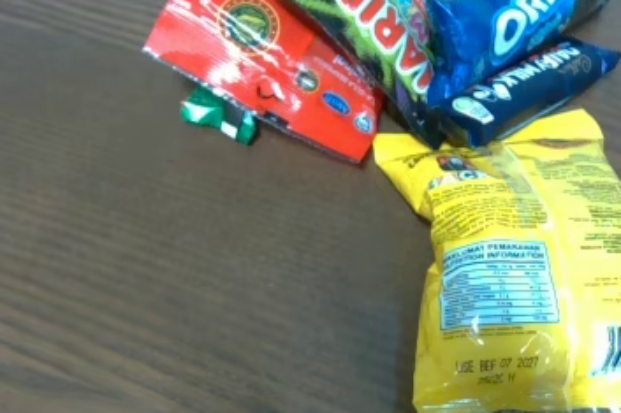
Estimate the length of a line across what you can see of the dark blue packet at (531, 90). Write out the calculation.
Real span: about 2.9 cm
Edges: (517, 64), (543, 114)
Span in the image = sqrt((543 - 517)^2 + (114 - 64)^2) = 56 px
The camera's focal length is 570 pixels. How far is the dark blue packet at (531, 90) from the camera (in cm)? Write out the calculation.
Distance from the camera = focal length * real span / span in the image = 570 * 2.9 / 56 = 29.5 cm
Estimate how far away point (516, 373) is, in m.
0.192
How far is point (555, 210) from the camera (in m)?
0.220
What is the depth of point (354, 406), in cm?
21.0
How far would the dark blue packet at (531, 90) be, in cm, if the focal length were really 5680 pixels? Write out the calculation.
Distance from the camera = focal length * real span / span in the image = 5680 * 2.9 / 56 = 294.1 cm
